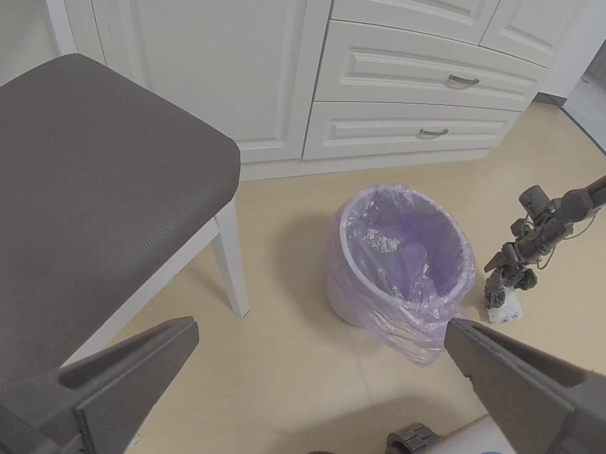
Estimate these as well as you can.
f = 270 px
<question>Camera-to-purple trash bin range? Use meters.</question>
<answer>0.396</answer>
